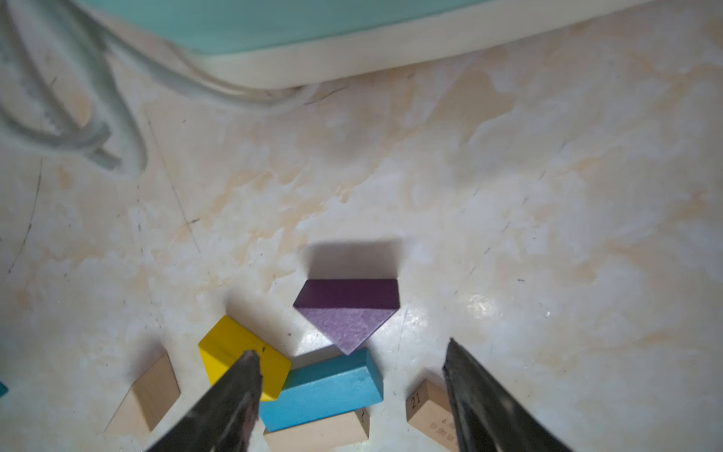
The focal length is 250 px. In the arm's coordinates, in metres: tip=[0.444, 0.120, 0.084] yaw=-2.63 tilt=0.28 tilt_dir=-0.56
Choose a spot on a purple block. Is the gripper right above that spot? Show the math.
Purple block: pixel (347, 308)
Where the gripper would land: (366, 298)
Gap right in the image ~ -0.010 m
Gap up in the image ~ -0.004 m
Image right, in the arm's axes = (cos(yaw), sin(yaw)) = (cos(-2.63), sin(-2.63)) = (-0.872, -0.490)
Image up, in the arm's axes = (-sin(yaw), cos(yaw)) = (0.490, -0.872)
Move = gap right * image right + gap up * image up = -0.010 * (-0.872, -0.490) + (-0.004) * (0.490, -0.872) = (0.007, 0.008) m
New position = tip + move = (0.444, 0.120) + (0.007, 0.008) = (0.451, 0.128) m
Distance to move = sqrt(0.007**2 + 0.008**2) = 0.011 m
Lined up (within 0.02 m)? 0.011 < 0.02, so yes
